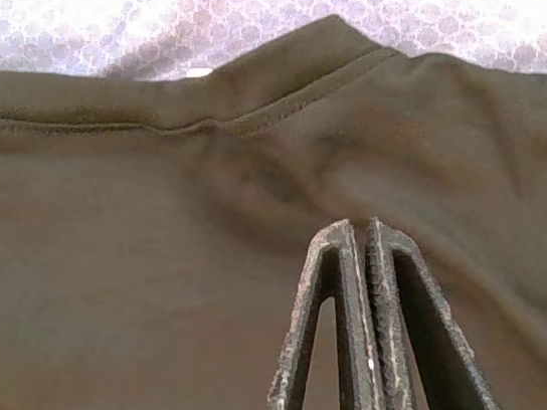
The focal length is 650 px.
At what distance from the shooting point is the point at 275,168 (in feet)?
0.801

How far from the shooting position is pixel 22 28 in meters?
0.283

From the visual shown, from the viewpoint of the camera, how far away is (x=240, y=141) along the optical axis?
25.2 cm

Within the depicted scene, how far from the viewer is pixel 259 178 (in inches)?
9.80

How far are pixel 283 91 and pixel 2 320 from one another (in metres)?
0.144

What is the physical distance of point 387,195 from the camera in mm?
231

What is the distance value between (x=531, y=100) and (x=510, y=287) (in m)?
0.066

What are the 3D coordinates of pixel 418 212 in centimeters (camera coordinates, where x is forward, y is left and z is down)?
(22.7, -5.2, 0.3)

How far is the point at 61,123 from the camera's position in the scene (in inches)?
10.92

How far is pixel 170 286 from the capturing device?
25.0 centimetres

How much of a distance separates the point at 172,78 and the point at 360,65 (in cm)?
7.8

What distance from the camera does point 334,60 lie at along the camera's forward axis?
24.2 cm

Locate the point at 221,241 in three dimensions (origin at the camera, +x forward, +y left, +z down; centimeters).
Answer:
(25.0, 2.0, 1.4)

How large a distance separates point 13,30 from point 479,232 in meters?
0.209

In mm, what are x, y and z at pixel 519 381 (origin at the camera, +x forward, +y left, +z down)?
(209, -83, 59)

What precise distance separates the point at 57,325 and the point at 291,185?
107mm

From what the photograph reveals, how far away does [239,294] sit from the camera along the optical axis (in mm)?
242

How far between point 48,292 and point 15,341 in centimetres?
2.3
